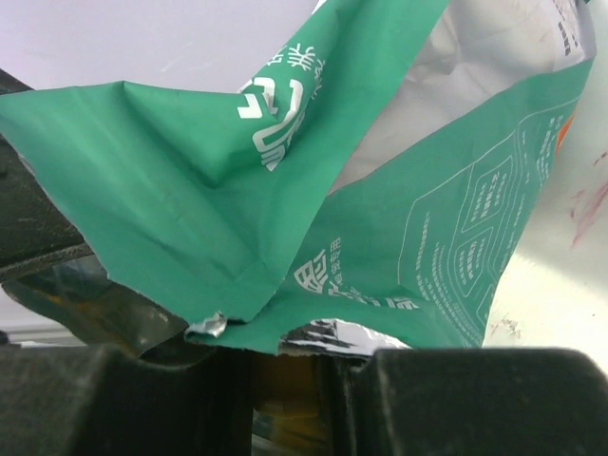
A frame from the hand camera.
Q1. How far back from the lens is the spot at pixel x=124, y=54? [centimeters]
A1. Approximately 47.3 cm.

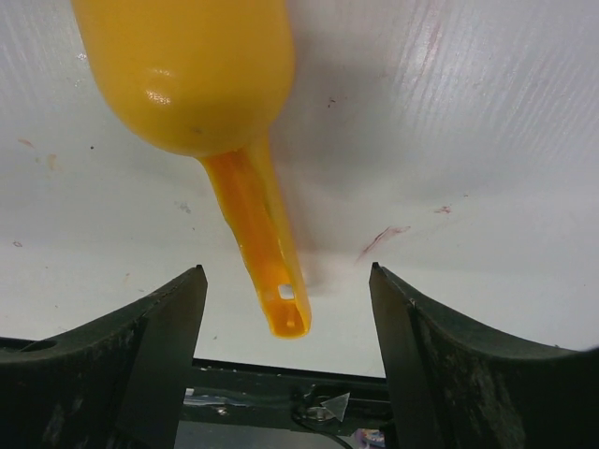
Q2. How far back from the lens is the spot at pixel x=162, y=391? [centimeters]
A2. Approximately 10.1 cm.

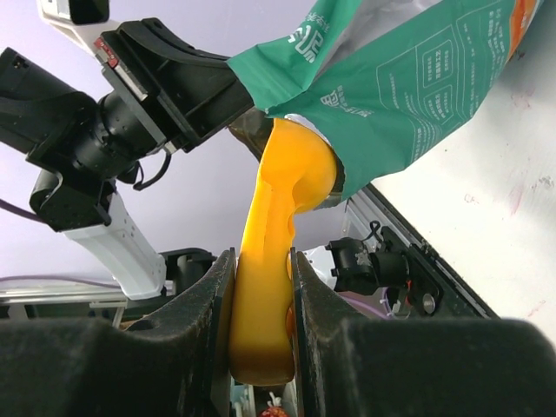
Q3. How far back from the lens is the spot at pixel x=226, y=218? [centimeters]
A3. Approximately 82.4 cm.

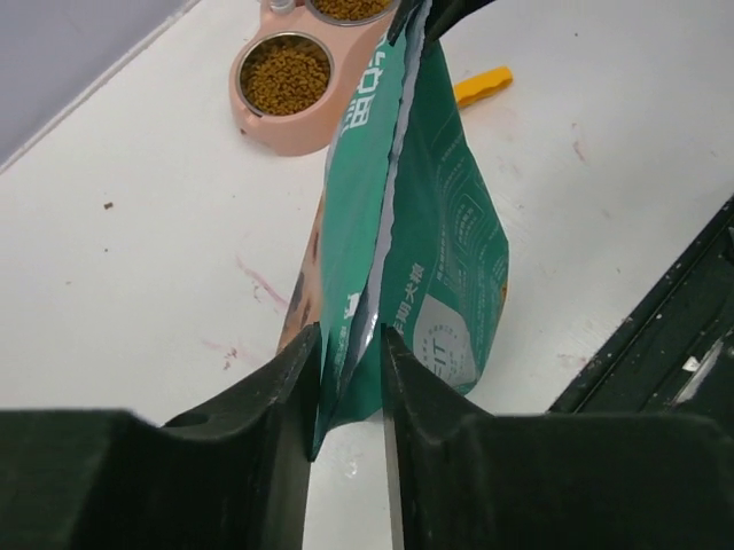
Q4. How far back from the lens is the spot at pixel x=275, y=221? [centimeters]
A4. Approximately 54.1 cm.

